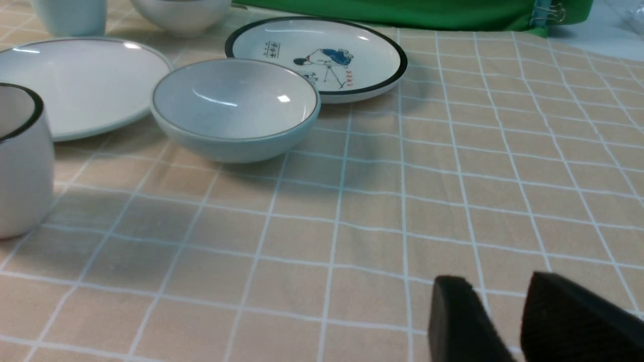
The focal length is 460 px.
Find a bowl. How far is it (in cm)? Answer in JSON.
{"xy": [235, 106], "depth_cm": 40.7}
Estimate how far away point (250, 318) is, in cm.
25.8
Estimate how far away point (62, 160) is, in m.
0.34
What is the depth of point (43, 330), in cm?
24.1
